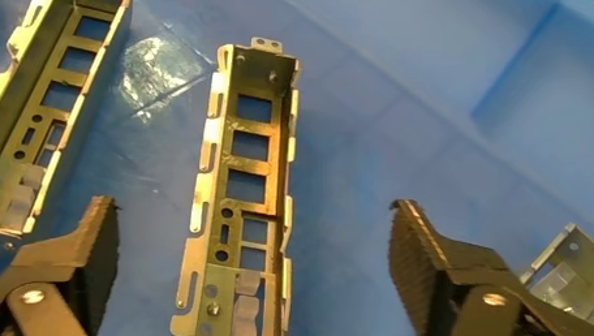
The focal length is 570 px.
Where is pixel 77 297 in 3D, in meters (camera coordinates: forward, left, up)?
(0.112, 0.046, -0.027)

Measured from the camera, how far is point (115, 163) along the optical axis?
208 millimetres

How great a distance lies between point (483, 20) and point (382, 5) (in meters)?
0.048

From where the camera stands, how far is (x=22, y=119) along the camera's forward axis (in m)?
0.199

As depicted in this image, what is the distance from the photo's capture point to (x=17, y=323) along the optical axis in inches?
3.72

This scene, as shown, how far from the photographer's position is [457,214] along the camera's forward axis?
0.818ft

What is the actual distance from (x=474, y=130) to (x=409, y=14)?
6.2 cm

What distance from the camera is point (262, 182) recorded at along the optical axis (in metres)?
0.216

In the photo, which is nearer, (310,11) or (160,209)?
(160,209)

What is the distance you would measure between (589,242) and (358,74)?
0.126m

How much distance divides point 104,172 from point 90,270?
9.3 centimetres

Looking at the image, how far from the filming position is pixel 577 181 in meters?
0.265

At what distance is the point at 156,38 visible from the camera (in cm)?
26.0

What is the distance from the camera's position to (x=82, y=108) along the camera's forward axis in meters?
0.193

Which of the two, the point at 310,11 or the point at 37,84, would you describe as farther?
the point at 310,11

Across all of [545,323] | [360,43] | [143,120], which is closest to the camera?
[545,323]

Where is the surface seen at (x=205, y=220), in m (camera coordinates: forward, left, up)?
(0.172, 0.028, -0.016)

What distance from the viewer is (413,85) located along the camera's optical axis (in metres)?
0.290

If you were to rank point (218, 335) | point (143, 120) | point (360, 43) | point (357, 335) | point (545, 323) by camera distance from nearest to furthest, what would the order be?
point (545, 323)
point (218, 335)
point (357, 335)
point (143, 120)
point (360, 43)

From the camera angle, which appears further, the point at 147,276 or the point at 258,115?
the point at 258,115

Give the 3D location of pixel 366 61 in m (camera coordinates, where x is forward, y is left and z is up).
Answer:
(0.295, -0.034, 0.053)

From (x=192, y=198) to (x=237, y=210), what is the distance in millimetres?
21

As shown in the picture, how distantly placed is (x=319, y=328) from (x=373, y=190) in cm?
7.1
